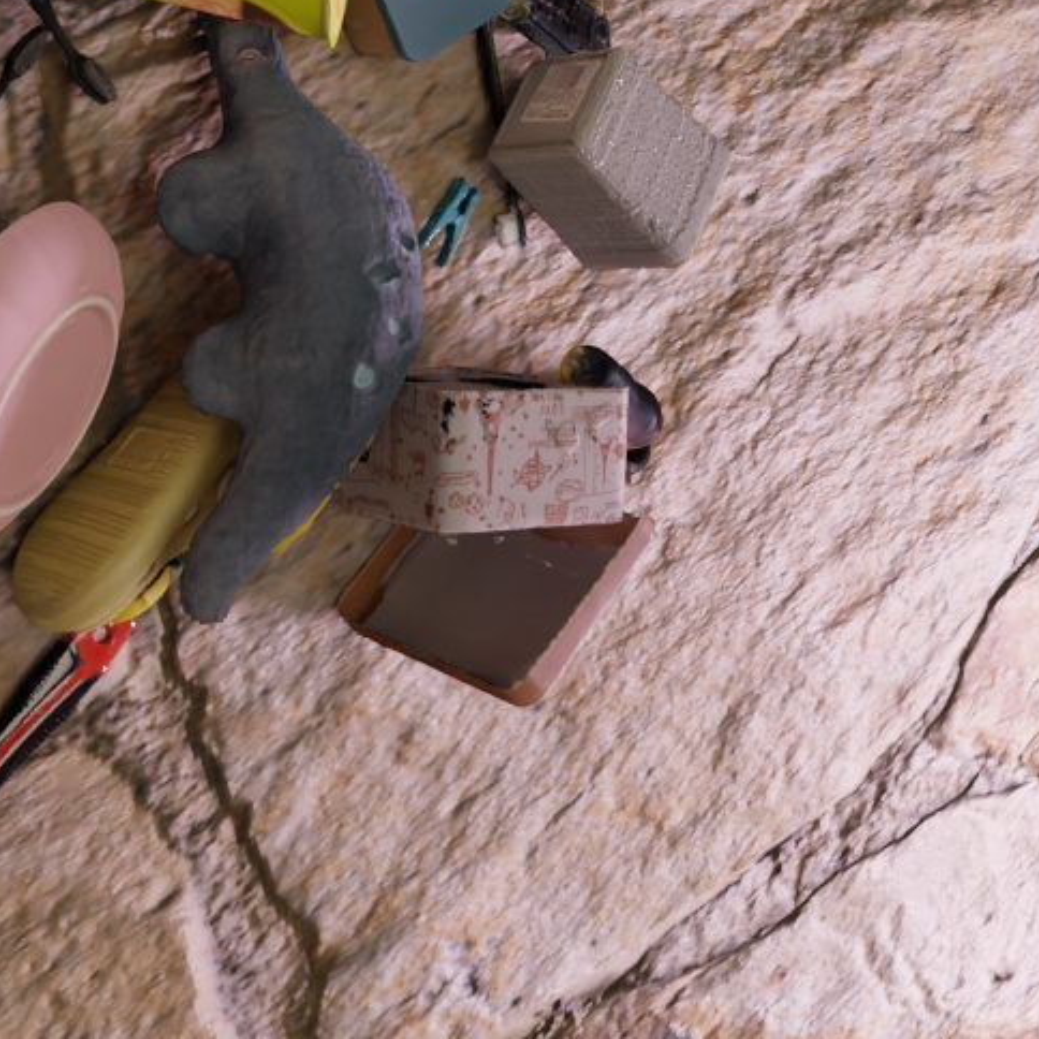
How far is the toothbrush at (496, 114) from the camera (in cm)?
120.1
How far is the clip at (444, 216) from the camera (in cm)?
119.3
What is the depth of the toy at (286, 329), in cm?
103.6
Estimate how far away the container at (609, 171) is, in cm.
119.3
